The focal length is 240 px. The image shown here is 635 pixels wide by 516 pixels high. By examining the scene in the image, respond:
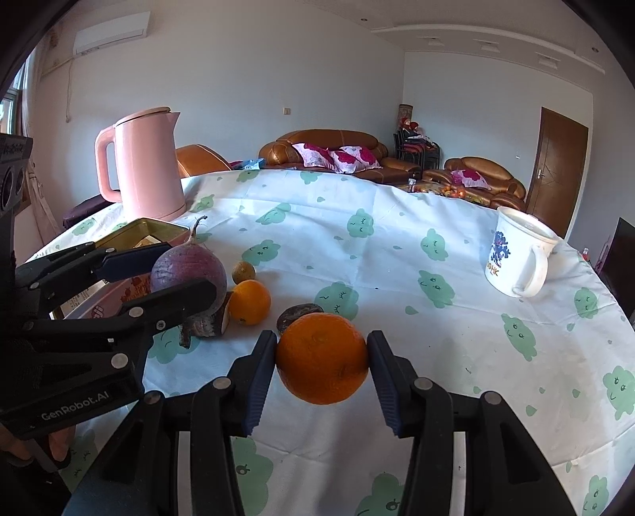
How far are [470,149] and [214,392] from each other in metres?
4.455

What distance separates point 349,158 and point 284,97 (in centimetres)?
113.1

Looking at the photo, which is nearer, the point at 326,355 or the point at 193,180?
the point at 326,355

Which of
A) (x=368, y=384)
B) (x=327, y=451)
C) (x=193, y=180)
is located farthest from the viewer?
(x=193, y=180)

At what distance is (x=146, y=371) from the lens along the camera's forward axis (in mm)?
150

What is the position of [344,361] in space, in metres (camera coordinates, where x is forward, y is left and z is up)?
(0.101, -0.010, -0.038)

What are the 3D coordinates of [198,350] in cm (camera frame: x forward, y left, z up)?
(17.6, 10.1, -6.4)

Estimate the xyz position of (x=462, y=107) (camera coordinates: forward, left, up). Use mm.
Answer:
(2840, -2370, 2770)

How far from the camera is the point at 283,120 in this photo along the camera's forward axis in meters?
2.531

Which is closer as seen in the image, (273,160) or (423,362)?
(423,362)

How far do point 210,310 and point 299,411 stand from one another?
0.087 meters

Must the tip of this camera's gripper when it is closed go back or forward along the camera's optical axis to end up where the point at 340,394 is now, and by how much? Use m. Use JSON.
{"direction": "back", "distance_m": 0.027}

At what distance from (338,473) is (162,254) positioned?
0.172m

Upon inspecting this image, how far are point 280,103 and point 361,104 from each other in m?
1.468

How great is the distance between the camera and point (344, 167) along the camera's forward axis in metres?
2.492

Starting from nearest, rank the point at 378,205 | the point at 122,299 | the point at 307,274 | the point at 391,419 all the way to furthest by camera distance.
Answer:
the point at 391,419 < the point at 122,299 < the point at 307,274 < the point at 378,205

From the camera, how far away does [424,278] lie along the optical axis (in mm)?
272

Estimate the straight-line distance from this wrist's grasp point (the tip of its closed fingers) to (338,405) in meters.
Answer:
0.057

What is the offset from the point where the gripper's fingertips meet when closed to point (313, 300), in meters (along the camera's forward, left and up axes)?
(0.108, 0.008, 0.010)

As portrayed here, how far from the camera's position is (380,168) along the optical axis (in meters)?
2.861

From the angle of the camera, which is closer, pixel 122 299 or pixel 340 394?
pixel 340 394

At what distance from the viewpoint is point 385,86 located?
3223 millimetres

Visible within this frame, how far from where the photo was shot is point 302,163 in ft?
7.639

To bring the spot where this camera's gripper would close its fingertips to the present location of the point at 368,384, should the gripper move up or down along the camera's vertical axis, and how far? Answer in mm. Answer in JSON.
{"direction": "down", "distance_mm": 44}

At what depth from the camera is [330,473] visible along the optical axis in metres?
0.107

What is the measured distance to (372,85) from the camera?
3.046 metres

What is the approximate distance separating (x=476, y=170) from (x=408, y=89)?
83.45 inches
